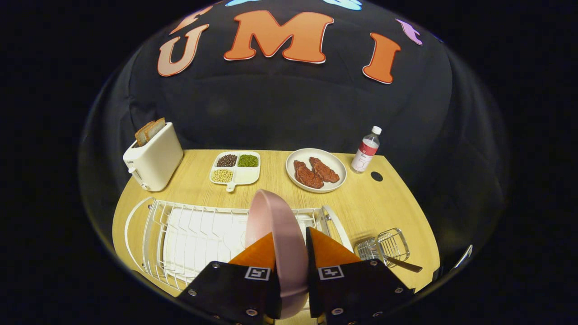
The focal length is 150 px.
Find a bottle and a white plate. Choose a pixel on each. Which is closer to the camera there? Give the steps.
Bottle: pixel (370, 142), depth ~ 40.5 cm
White plate: pixel (300, 155), depth ~ 51.8 cm
Depths: 40.5 < 51.8
Closer to the camera: bottle
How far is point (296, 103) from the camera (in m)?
0.492
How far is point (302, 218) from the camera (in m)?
0.313
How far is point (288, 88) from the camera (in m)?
0.445
